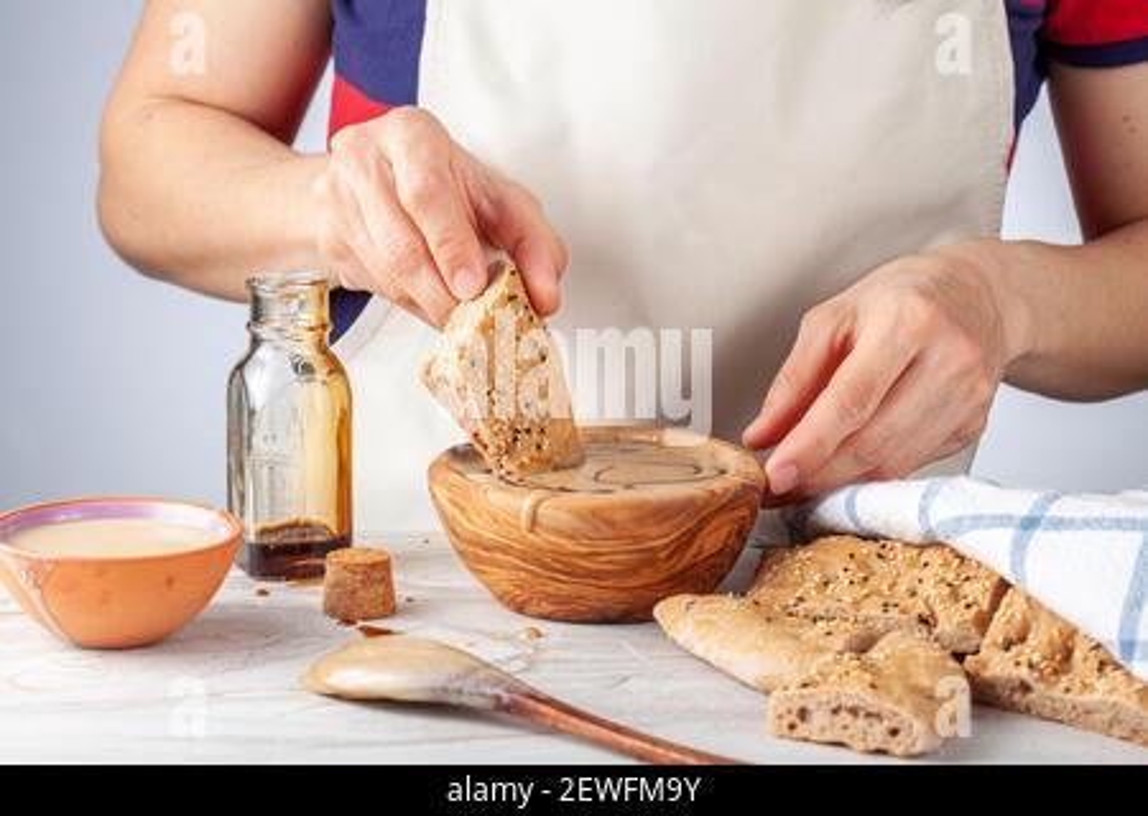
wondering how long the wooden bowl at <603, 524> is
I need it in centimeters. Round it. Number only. 13
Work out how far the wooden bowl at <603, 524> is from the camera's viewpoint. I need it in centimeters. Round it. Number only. 111
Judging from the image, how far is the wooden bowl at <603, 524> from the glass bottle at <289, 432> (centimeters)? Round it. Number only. 18
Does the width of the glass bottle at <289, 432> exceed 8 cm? No.
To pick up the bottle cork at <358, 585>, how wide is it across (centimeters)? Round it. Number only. 3
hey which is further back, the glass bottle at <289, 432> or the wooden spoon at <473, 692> glass bottle
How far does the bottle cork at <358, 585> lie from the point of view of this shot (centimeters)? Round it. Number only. 115
